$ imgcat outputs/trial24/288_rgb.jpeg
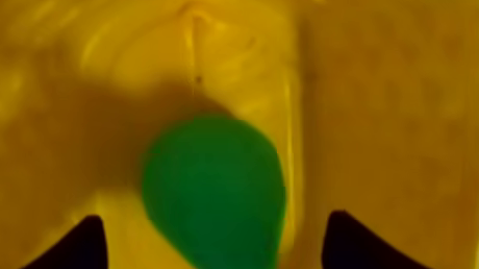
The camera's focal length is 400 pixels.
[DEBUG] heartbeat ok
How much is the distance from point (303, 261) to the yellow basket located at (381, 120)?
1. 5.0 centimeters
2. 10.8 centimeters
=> 2
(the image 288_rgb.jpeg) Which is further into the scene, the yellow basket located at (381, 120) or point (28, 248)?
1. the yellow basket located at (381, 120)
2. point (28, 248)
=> 1
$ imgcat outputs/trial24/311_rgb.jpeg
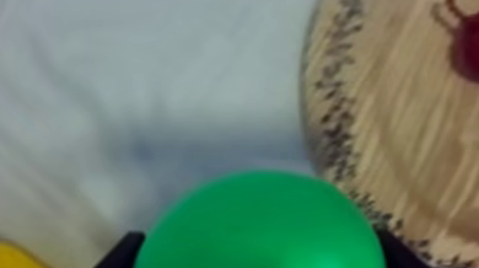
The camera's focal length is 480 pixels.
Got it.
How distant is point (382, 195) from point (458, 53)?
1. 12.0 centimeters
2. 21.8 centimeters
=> 1
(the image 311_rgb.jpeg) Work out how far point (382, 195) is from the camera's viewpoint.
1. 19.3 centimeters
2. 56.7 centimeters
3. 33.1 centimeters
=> 3
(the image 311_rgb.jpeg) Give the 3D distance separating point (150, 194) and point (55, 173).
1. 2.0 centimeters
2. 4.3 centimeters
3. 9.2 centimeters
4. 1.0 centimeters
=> 3
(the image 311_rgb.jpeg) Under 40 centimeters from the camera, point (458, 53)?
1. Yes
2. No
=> 1
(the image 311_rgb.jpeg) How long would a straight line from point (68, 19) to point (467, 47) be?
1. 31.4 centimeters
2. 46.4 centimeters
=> 1
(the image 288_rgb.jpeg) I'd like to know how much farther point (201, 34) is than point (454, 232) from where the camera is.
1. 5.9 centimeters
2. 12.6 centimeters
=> 1
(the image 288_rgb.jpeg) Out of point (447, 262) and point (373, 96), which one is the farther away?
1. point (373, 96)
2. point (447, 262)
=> 1
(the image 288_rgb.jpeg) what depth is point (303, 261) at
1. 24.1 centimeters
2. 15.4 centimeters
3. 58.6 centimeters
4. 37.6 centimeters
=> 1
